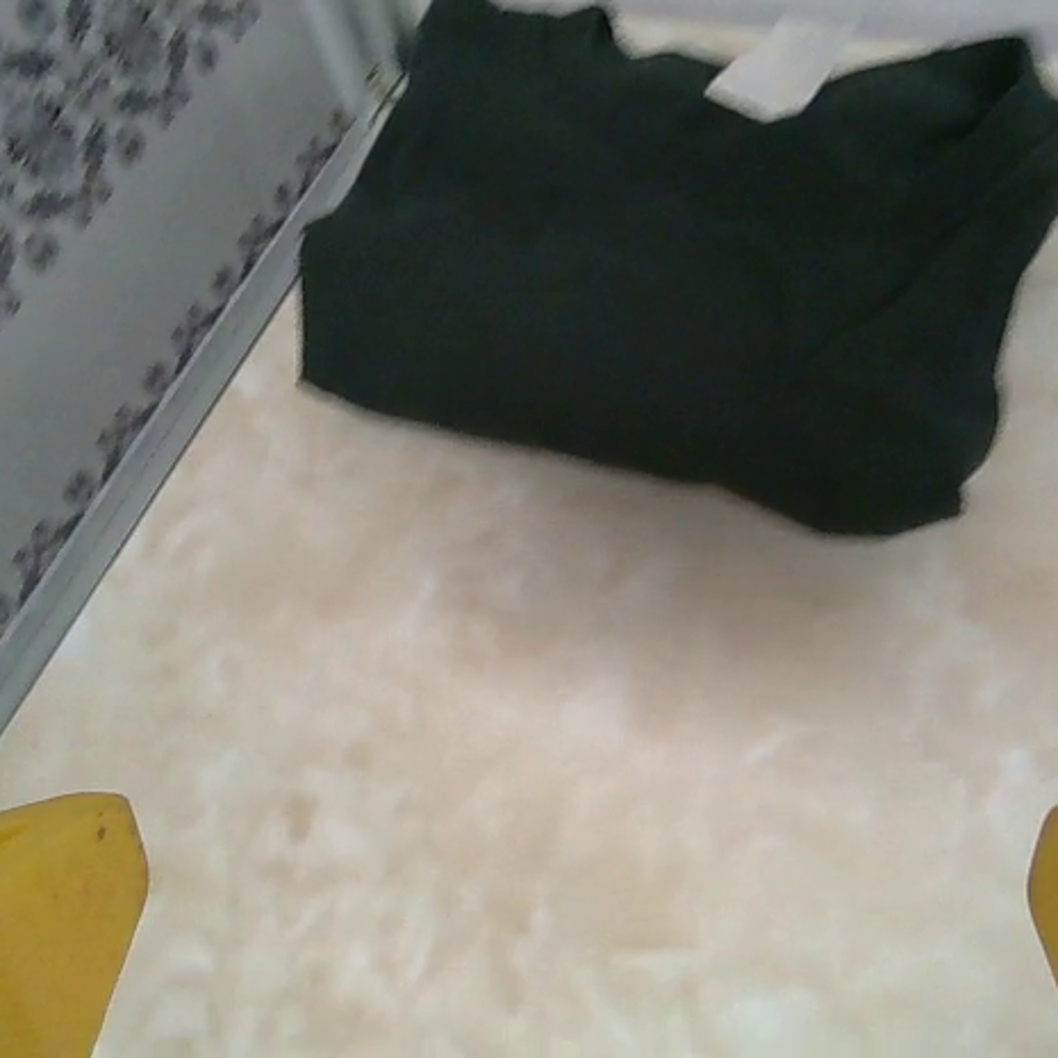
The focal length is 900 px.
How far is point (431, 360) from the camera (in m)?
0.29
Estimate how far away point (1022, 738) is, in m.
0.24
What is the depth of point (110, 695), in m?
0.28
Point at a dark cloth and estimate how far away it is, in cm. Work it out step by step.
Location: (576, 260)
Opposite edges: (378, 139), (1009, 307)
Apparent span = sqrt((1009 - 378)^2 + (307 - 139)^2) = 653 px
True span: about 21.3 cm
Distance = focal length * true span / apparent span = 900 * 21.3 / 653 = 29.4 cm
